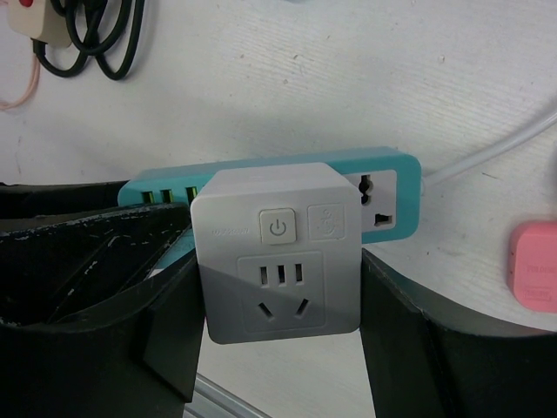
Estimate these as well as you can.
**I'm checking: the small pink block @ (533,266) further than 14cm from the camera? True or false?**
true

**Is it the white cube-shaped plug adapter @ (270,196) or point (412,54) that's farther from the camera?**
point (412,54)

**What's the z-distance of point (317,352) from the camera, in cm?**
29.4cm

**Of the two, point (248,54) and point (148,126), which one is farther back?**
point (148,126)

**Tell me how far into the scene point (435,192) sits, measured from the camera. In cm, please.**
23.7cm

**Tell me how far into the scene point (459,20) sits, measured from the camera. In cm, please.**
21.3cm

